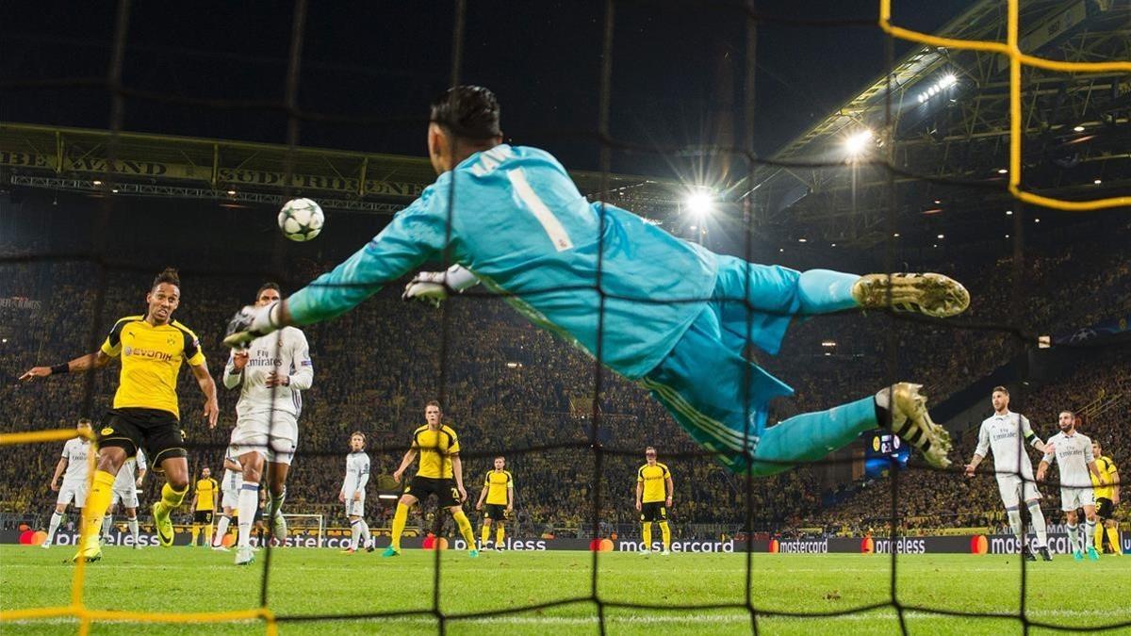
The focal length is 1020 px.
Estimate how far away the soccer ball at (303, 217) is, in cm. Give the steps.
Endpoints: (277, 220), (324, 220)
Physical span ≈ 24.3 cm
Span in the image = 324 - 277 = 47 px
Depth = focal length * physical span / span in the image = 1020 * 24.3 / 47 = 527.4 cm
